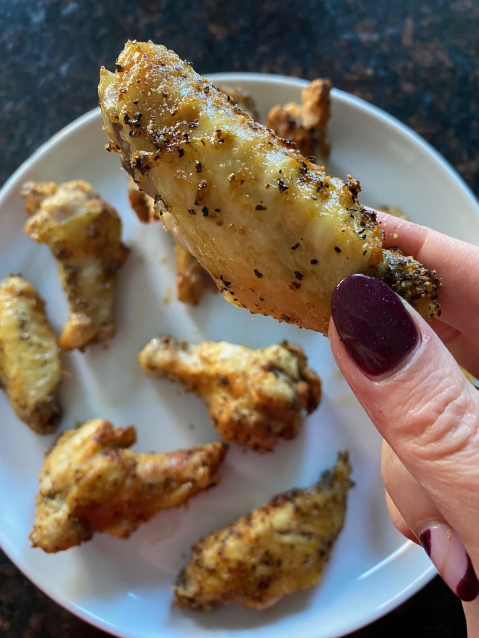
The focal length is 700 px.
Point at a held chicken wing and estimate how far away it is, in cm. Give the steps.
Location: (242, 192)
Endpoints: (101, 70), (431, 315)
Size in the image = √((431 - 101)² + (315 - 70)²) = 411 px
Real size ≈ 8.0 cm
Depth = focal length × real size / size in the image = 700 × 8.0 / 411 = 13.6 cm
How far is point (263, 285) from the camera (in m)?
0.141
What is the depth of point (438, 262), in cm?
17.9
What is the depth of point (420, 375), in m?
0.136
